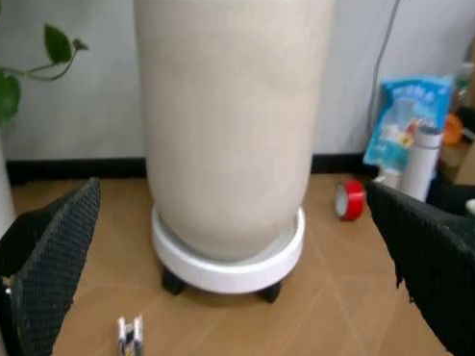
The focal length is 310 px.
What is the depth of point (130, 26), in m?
1.008
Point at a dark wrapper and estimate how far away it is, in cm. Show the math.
Location: (129, 355)
Opposite edges: (118, 354), (142, 354)
Size in the image = 142 - 118 = 24 px
Real size: about 4.7 cm
Depth = focal length * real size / size in the image = 310 * 4.7 / 24 = 60.7 cm
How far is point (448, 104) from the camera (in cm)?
98.5
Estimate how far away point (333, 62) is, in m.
1.076
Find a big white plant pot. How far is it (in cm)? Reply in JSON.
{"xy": [231, 114], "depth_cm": 54.3}
